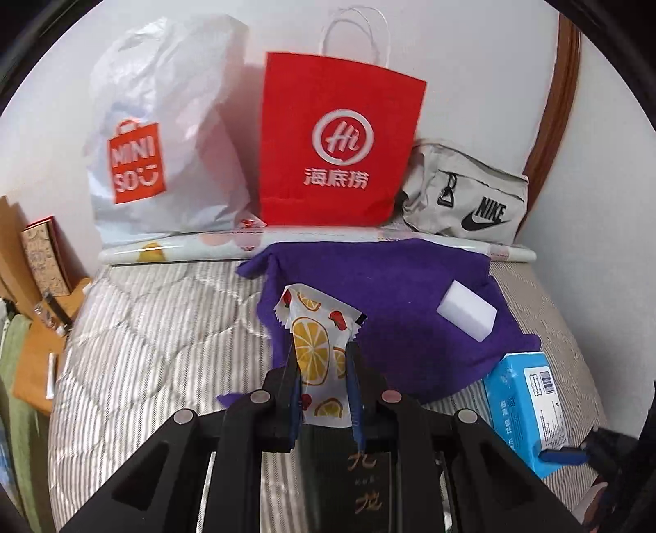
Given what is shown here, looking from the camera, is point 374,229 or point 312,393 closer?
point 312,393

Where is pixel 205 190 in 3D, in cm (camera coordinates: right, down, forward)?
(-14.9, -11.9, 27.6)

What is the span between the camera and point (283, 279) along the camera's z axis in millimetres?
297

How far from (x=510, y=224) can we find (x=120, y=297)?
0.71 m

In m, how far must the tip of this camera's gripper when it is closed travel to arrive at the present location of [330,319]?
0.02

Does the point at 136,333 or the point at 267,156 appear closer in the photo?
the point at 136,333

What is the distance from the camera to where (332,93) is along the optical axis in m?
0.26

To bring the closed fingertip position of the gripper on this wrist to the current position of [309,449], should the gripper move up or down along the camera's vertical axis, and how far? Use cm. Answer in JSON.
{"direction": "down", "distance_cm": 7.5}

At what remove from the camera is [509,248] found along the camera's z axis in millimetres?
438

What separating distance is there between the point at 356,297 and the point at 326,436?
7.53 inches

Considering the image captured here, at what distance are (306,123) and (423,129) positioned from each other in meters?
0.28

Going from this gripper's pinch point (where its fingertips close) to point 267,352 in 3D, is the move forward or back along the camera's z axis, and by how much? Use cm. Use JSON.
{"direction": "forward", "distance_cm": 12.3}

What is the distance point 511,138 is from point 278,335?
717 millimetres

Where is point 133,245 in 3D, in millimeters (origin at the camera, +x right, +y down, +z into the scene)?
(-270, -56, 279)

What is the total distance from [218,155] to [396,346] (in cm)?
31.8

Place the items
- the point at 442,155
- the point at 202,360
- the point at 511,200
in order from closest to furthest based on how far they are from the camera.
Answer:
the point at 202,360 < the point at 442,155 < the point at 511,200

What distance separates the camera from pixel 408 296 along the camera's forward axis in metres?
0.33

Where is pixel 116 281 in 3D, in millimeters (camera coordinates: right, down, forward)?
(-298, -5, 271)

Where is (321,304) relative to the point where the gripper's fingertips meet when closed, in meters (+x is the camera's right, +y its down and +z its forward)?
(-0.001, -0.025, 0.003)

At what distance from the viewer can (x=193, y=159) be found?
0.23 metres

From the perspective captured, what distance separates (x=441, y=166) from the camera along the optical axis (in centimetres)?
37.4

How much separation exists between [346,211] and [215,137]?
23.4 cm

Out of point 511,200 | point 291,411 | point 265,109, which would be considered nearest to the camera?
point 291,411

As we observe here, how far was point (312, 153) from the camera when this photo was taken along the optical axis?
0.32 meters

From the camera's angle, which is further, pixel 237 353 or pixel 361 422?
pixel 237 353

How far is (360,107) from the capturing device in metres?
0.27

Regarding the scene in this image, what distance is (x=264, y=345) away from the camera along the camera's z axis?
0.847 feet
